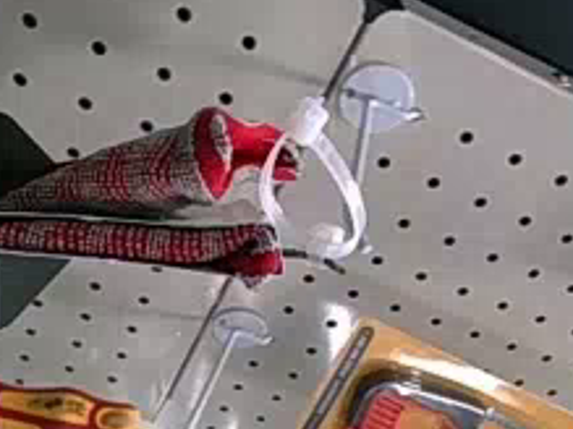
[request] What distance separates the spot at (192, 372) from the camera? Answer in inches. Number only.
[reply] 15.2
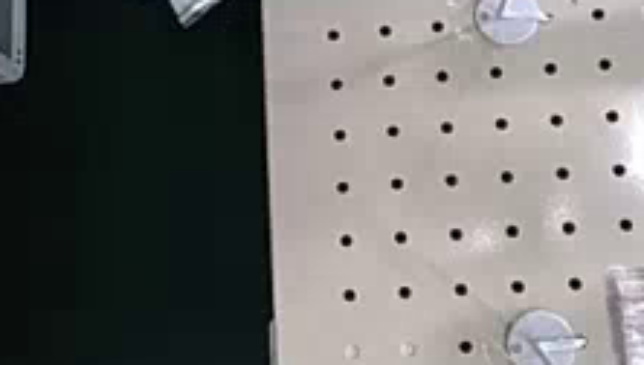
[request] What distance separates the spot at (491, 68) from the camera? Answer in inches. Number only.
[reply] 14.2
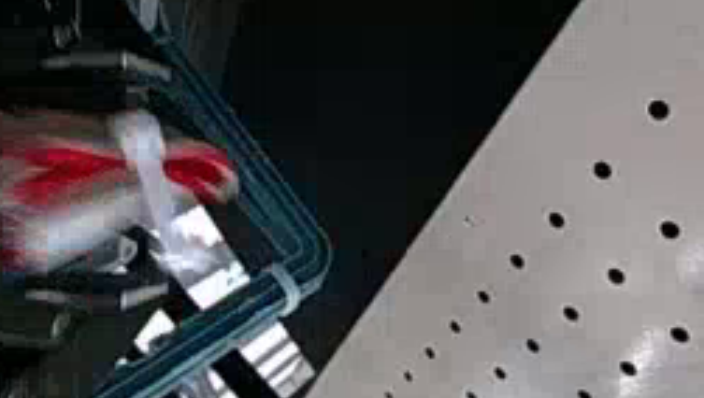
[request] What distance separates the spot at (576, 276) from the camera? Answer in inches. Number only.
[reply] 9.0
